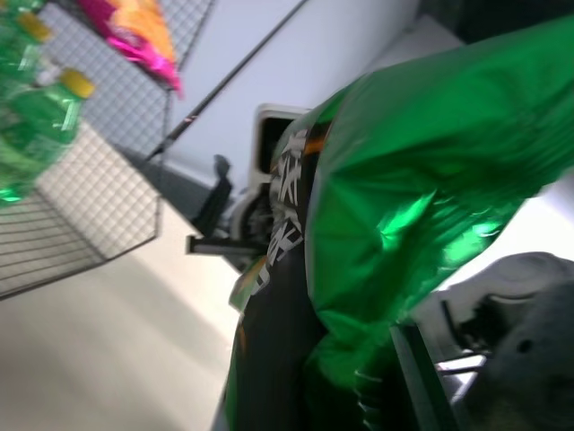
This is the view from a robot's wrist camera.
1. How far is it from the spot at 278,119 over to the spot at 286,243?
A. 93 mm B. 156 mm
B
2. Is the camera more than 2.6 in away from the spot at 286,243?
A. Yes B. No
A
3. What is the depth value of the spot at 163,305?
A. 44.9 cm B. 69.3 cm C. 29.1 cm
A
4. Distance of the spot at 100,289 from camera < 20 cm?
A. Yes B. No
B
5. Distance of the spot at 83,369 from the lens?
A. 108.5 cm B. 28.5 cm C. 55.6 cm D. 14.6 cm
B
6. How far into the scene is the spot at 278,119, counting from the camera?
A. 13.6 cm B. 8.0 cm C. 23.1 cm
C
